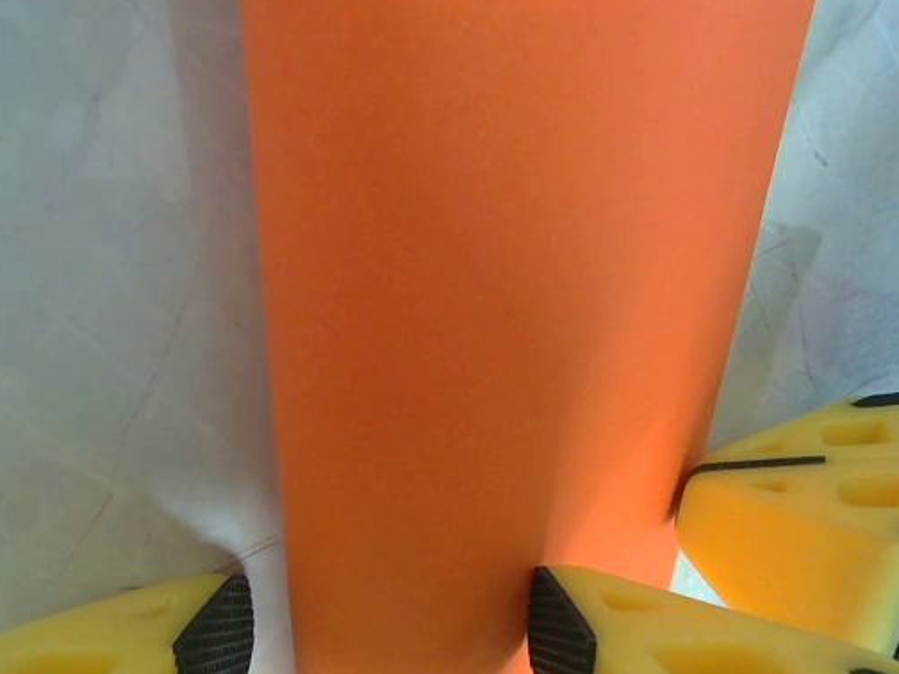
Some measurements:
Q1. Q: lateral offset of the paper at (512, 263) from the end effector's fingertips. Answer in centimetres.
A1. That's 1.6 cm right.

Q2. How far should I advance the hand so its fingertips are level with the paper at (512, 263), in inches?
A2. About 0.4 in along the axis.

